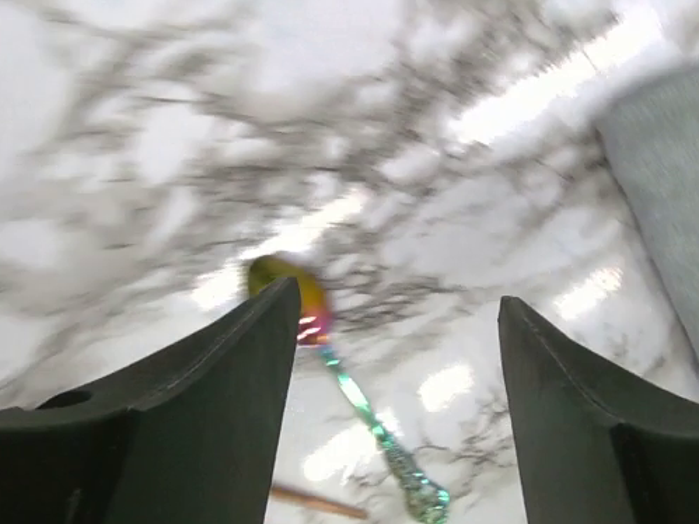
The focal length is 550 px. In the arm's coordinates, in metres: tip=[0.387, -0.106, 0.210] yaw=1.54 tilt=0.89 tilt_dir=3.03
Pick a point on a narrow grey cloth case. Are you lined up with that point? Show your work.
Narrow grey cloth case: pixel (685, 154)
Spot straight below the gripper: (382, 272)
Gap right in the picture ≈ 0.181 m
Gap up in the picture ≈ 0.069 m
Picture right, in the arm's axes = (cos(yaw), sin(yaw)) = (cos(1.54), sin(1.54)) = (0.031, 1.000)
Picture up, in the arm's axes = (-sin(yaw), cos(yaw)) = (-1.000, 0.031)
Move = gap right × picture right + gap up × picture up = 0.181 × (0.031, 1.000) + 0.069 × (-1.000, 0.031) = (-0.063, 0.183) m
New position = tip + move = (0.387, -0.106) + (-0.063, 0.183) = (0.324, 0.077) m
Distance to move = √((-0.063)² + 0.183²) = 0.194 m
Lined up (within 0.02 m)? 0.194 ≥ 0.02, so no
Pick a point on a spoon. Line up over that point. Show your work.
Spoon: pixel (426, 499)
Spot straight below the gripper: (382, 272)
Gap right in the picture ≈ 0.027 m
Gap up in the picture ≈ -0.145 m
Picture right, in the arm's axes = (cos(yaw), sin(yaw)) = (cos(1.54), sin(1.54)) = (0.031, 1.000)
Picture up, in the arm's axes = (-sin(yaw), cos(yaw)) = (-1.000, 0.031)
Move = gap right × picture right + gap up × picture up = 0.027 × (0.031, 1.000) + (-0.145) × (-1.000, 0.031) = (0.146, 0.023) m
New position = tip + move = (0.387, -0.106) + (0.146, 0.023) = (0.533, -0.083) m
Distance to move = √(0.146² + 0.023²) = 0.148 m
Lined up before the move (within 0.02 m)? 0.148 ≥ 0.02, so no
